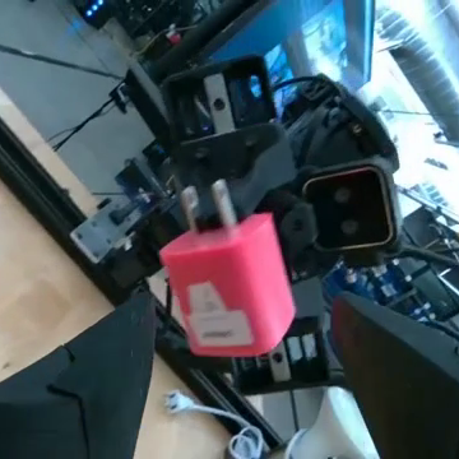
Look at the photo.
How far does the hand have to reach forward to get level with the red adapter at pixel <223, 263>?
0.8 in

